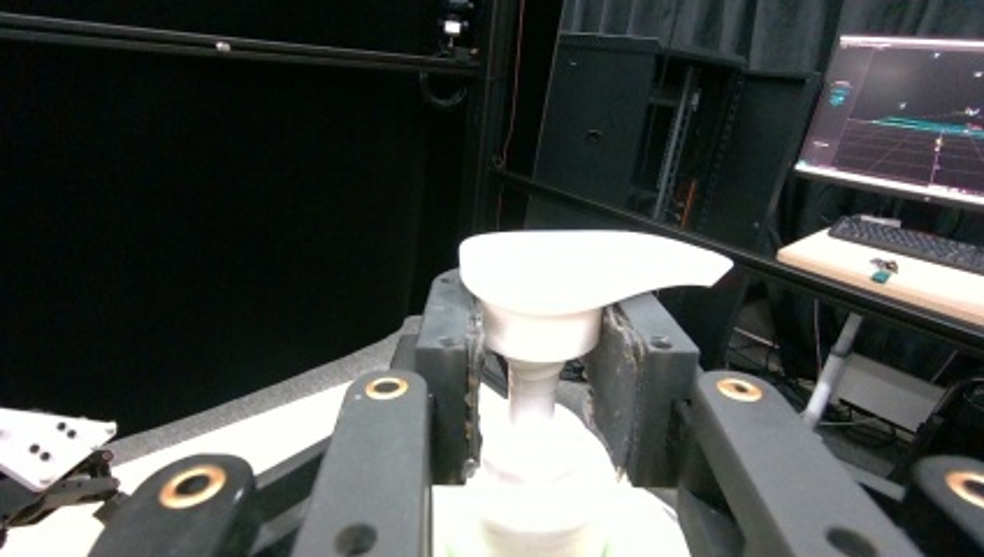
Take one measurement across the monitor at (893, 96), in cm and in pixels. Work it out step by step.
Actual span: about 36.7 cm
Edges: (889, 194), (896, 39)
Apparent span = sqrt((896 - 889)^2 + (194 - 39)^2) = 155 px
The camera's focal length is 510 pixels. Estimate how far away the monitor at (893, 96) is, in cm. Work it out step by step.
Depth = focal length * actual span / apparent span = 510 * 36.7 / 155 = 120.8 cm
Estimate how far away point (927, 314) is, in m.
0.85
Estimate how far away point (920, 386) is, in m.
1.33
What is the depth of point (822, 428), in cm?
172.2
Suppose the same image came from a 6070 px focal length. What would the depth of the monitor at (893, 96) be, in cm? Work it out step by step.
Depth = focal length * actual span / apparent span = 6070 * 36.7 / 155 = 1437.2 cm
